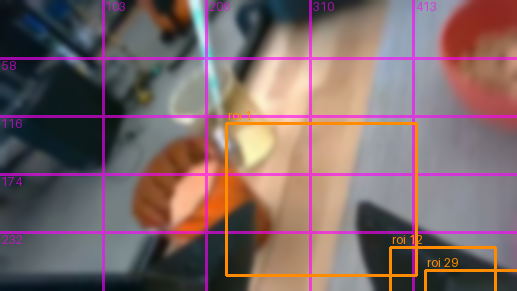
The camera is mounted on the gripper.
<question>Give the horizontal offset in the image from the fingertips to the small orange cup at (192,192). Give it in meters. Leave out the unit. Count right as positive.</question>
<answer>-0.091</answer>
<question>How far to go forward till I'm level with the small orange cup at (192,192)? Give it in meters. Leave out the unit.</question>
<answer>0.144</answer>
